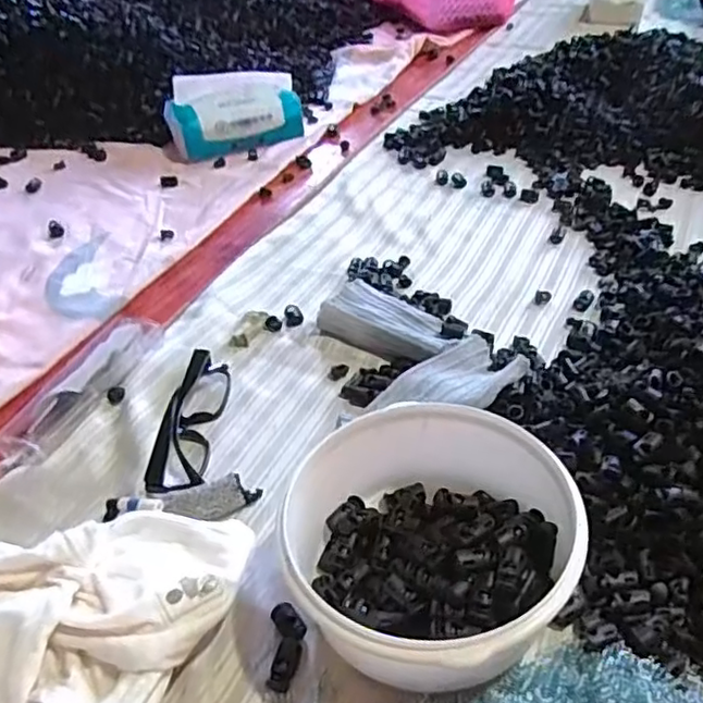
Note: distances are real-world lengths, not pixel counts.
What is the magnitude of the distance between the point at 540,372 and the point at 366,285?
18.2 centimetres

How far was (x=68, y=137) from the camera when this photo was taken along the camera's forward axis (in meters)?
1.00

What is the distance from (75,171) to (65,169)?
0.58 inches

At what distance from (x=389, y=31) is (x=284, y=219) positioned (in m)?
0.69

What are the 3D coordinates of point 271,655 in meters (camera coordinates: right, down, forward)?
(-0.046, 0.175, 0.380)

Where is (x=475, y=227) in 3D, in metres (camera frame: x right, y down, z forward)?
(0.132, -0.130, 0.724)

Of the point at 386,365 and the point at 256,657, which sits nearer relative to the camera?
the point at 256,657

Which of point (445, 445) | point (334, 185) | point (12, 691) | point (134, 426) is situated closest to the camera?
point (12, 691)

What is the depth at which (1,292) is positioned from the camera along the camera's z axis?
72.0cm

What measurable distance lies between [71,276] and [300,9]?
0.76m

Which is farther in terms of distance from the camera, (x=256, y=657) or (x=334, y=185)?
(x=334, y=185)

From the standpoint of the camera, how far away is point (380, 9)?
1.34m

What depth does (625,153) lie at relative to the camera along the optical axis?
802 mm

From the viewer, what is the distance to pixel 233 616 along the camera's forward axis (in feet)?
1.32

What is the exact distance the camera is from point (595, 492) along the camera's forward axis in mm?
409

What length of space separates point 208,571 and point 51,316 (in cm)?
38.7

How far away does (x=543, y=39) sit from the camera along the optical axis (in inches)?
47.23

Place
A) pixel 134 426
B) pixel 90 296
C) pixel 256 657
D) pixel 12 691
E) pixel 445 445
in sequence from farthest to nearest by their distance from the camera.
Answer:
1. pixel 90 296
2. pixel 134 426
3. pixel 445 445
4. pixel 256 657
5. pixel 12 691

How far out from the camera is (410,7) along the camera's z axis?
4.237ft

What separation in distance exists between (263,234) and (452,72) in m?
0.55

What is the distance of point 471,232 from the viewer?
718mm

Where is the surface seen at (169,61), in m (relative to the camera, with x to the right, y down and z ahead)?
(-0.256, -0.408, 1.019)

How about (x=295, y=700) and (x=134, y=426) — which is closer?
(x=295, y=700)
